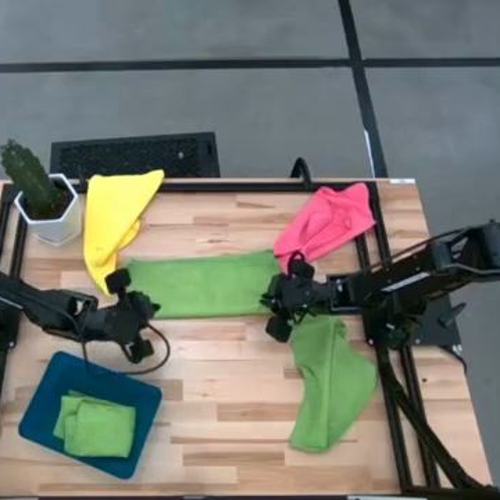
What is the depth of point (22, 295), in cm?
73.5
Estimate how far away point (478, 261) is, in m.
0.704
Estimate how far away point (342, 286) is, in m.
0.873
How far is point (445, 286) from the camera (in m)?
0.784
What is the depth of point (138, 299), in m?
0.837
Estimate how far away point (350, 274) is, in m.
0.862
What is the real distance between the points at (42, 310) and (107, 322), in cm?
11.3
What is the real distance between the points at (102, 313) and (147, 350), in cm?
16.3
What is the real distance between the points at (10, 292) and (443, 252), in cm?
70.1
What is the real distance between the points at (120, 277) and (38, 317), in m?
0.195
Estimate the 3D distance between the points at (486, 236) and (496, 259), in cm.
4.0
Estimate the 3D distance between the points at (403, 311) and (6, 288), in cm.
74.5
